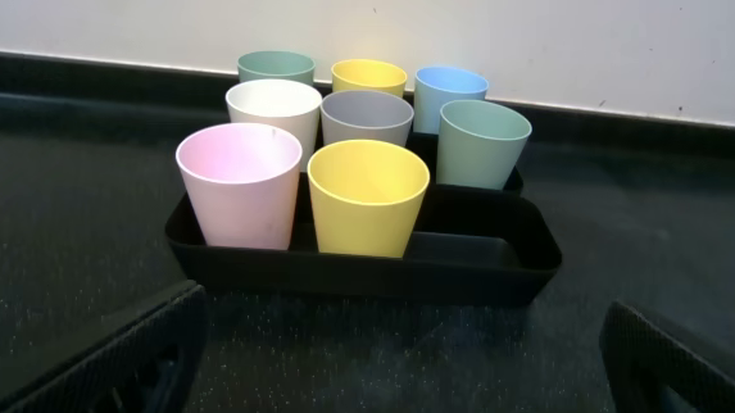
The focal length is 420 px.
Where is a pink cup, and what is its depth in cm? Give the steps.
Position in the image: (236, 157)
Edge pixels: (233, 245), (241, 123)
Size in pixels = √((241 − 233)² + (245 − 123)²) = 122 px
True size ≈ 8.1 cm
Distance = focal length × true size ÷ size in pixels = 420 × 8.1 ÷ 122 = 27.9 cm
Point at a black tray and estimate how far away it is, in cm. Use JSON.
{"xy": [448, 277], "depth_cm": 26.1}
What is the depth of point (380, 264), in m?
0.254
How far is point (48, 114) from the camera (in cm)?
44.3
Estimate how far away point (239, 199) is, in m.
0.236
